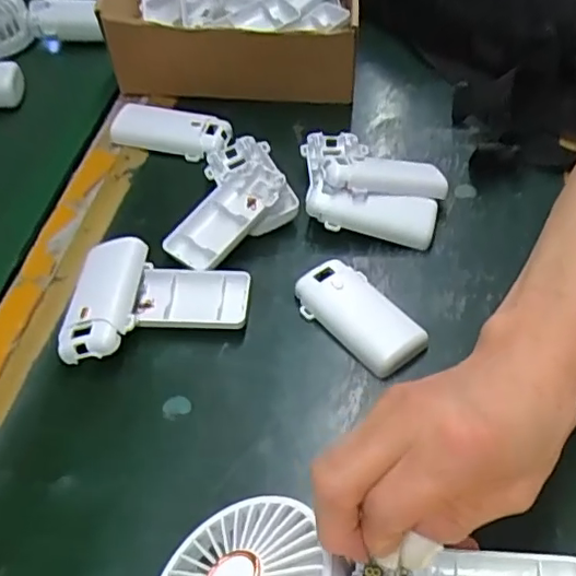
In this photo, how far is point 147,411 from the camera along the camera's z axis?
1.195 ft

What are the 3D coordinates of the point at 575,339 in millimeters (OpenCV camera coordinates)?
(120, 21, 244)

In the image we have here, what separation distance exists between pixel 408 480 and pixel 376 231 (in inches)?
10.26

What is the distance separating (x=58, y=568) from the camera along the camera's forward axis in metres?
0.304

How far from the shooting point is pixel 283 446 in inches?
13.46

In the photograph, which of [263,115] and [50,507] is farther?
[263,115]

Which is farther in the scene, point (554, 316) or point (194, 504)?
point (194, 504)

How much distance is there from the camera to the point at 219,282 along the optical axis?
0.419 metres

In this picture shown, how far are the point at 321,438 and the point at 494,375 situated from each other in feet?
0.440

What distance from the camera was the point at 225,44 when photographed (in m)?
0.533

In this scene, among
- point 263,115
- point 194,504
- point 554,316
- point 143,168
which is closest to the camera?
point 554,316

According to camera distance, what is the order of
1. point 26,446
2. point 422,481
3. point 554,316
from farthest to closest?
1. point 26,446
2. point 554,316
3. point 422,481

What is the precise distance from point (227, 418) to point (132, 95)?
0.360 metres

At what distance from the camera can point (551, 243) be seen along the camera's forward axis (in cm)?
29.1

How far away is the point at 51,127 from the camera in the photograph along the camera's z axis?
63.5 centimetres

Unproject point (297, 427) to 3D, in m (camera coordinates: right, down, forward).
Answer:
(0.006, 0.082, 0.351)

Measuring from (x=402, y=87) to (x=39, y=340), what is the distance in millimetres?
396

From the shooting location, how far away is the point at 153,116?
0.552m

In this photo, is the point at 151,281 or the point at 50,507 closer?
the point at 50,507

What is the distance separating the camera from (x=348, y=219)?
17.52 inches

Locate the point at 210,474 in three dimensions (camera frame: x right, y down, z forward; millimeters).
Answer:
(-43, 104, 332)

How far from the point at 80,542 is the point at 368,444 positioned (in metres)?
0.182

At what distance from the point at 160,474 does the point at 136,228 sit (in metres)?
0.208
